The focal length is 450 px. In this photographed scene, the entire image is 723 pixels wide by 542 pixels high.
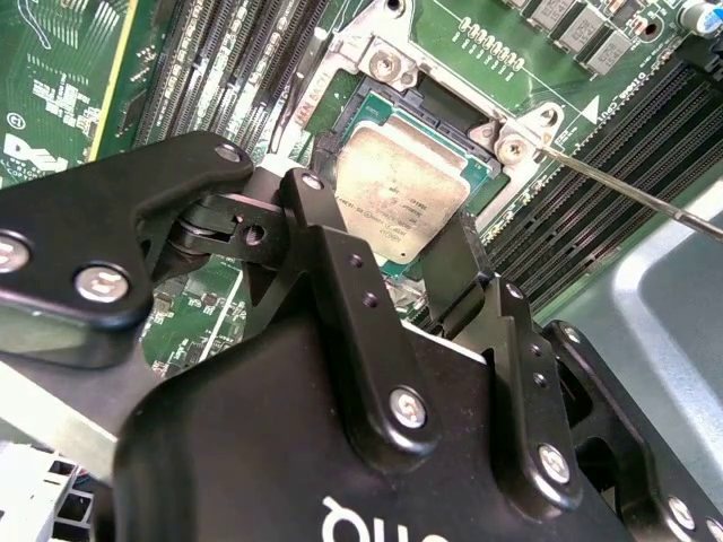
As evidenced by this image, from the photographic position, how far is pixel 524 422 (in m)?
0.078

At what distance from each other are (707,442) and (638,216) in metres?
0.075

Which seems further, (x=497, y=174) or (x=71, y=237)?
(x=497, y=174)

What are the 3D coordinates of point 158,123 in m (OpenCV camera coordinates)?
(-0.061, -0.045, 0.136)

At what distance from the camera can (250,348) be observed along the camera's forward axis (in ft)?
0.234

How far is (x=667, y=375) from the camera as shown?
0.460 feet

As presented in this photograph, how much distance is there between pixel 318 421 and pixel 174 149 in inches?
2.65

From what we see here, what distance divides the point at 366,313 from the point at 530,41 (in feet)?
0.317

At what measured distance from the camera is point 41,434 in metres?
0.062

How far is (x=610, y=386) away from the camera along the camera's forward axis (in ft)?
0.363

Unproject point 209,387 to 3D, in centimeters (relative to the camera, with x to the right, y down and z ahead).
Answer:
(-2.0, 1.6, 6.1)

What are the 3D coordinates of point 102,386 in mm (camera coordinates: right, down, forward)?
(-36, 17, 63)

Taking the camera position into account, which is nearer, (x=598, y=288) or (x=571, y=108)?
(x=571, y=108)

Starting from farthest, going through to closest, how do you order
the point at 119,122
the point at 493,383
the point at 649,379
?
1. the point at 649,379
2. the point at 119,122
3. the point at 493,383

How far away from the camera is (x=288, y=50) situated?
0.125 meters

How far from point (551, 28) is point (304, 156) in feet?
0.258

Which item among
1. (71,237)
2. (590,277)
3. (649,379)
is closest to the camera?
(71,237)

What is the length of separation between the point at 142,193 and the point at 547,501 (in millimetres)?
86

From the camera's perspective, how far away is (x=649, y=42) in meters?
0.124

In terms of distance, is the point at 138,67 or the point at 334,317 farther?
the point at 138,67

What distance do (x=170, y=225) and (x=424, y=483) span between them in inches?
2.68

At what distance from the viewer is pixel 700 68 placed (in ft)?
0.388

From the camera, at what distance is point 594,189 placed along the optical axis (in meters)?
0.150
